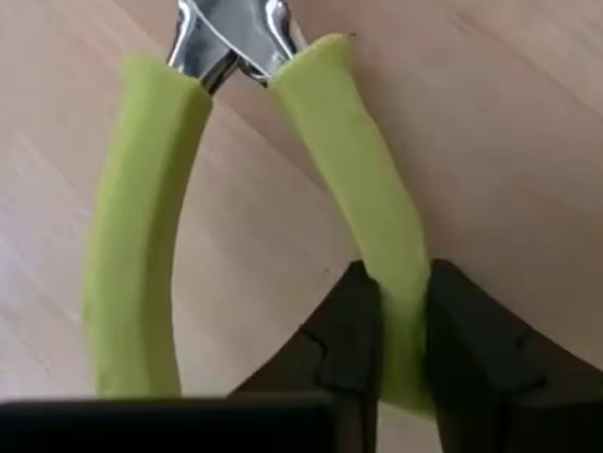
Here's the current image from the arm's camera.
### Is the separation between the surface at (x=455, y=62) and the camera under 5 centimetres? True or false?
False

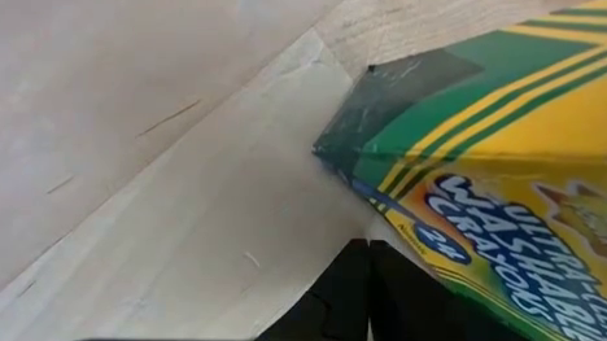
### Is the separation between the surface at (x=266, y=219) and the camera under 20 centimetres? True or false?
True

